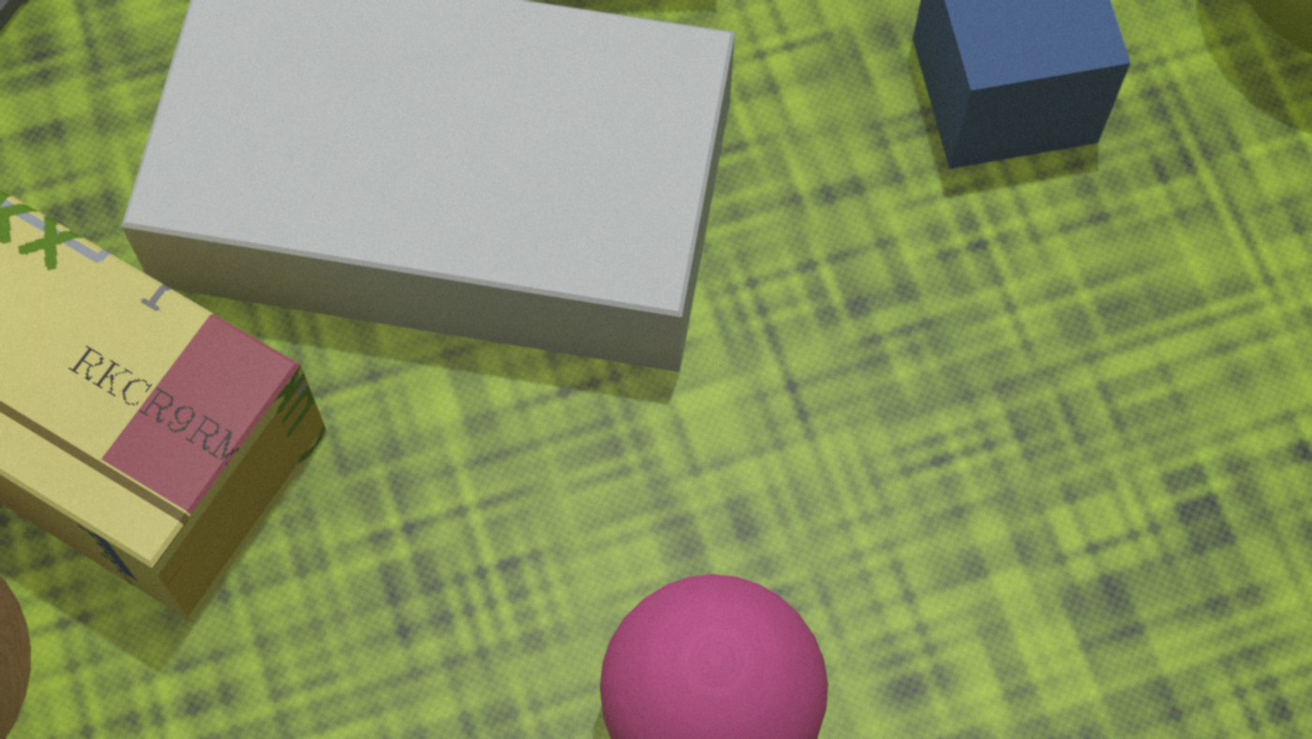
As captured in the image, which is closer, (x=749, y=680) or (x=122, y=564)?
(x=749, y=680)

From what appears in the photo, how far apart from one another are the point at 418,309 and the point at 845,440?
0.291ft

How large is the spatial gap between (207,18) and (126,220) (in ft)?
0.154

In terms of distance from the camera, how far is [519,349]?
0.424 m

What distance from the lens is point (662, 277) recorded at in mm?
398

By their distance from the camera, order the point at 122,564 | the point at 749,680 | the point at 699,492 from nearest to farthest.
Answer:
1. the point at 749,680
2. the point at 122,564
3. the point at 699,492

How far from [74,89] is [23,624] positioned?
4.67 inches

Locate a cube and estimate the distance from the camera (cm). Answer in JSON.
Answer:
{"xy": [1019, 74], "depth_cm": 41.1}

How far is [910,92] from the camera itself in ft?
1.466

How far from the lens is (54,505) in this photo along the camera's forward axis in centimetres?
37.3

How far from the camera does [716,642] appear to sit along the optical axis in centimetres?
35.8

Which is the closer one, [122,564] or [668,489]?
[122,564]

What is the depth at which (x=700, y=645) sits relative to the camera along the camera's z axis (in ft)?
1.175

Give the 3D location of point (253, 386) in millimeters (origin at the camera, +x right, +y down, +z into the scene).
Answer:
(-73, 3, 382)

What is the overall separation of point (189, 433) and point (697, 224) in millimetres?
103

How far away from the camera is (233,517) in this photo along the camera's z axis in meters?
0.393

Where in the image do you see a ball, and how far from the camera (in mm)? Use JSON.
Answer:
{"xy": [713, 666], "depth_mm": 356}

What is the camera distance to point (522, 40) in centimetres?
41.8

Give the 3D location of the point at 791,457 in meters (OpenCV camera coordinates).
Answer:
(0.027, 0.017, 0.415)
